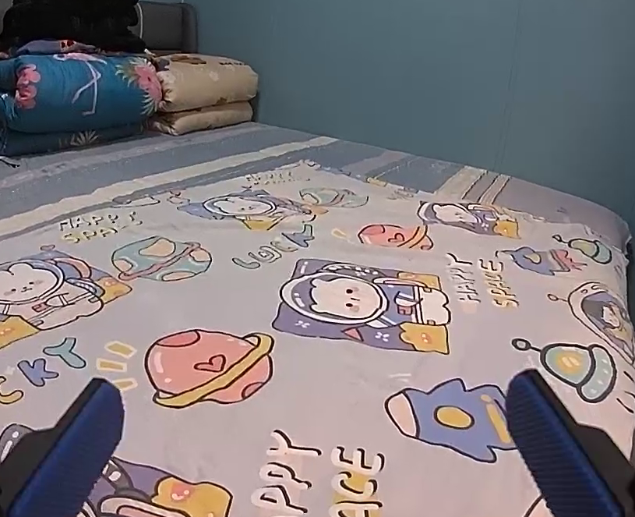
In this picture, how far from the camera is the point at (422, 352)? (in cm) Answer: roughly 62.8 centimetres
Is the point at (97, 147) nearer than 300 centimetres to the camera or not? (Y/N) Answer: Y
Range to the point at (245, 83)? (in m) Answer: roughly 2.166 metres
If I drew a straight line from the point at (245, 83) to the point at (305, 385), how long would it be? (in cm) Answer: roughly 193.1 centimetres
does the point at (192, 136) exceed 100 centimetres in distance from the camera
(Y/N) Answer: Y
